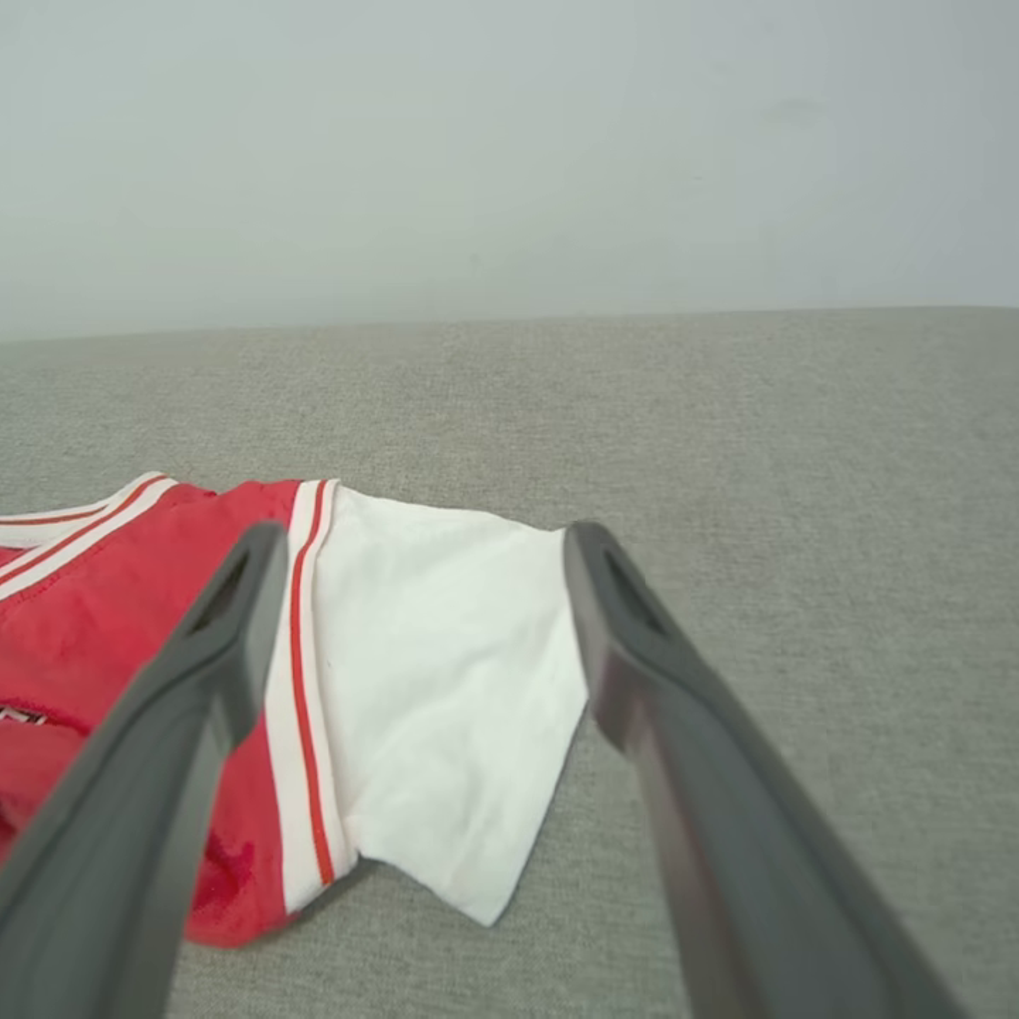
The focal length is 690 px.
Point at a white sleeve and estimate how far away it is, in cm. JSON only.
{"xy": [440, 603], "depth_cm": 24.6}
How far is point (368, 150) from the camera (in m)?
0.54
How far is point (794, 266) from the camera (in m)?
0.55
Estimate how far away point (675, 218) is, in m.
0.54
